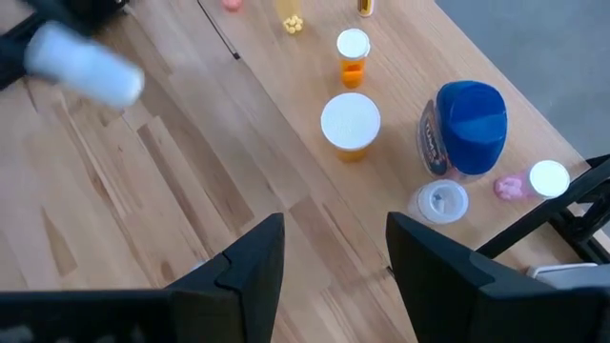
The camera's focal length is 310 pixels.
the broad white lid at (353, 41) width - 2.6cm
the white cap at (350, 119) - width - 4.4cm
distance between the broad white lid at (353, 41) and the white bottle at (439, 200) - 14.3cm
